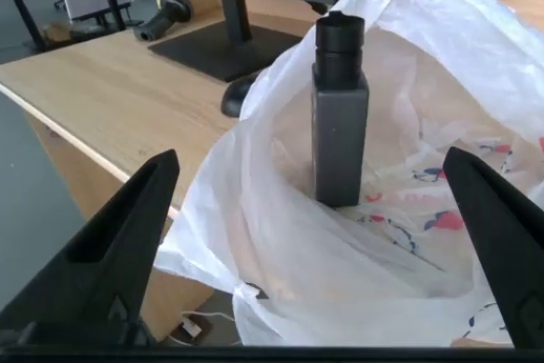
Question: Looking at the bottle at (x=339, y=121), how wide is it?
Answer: ~36 millimeters

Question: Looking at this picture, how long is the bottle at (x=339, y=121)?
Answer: ~141 millimeters

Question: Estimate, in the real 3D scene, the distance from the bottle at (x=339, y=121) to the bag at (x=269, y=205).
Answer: ~73 millimeters

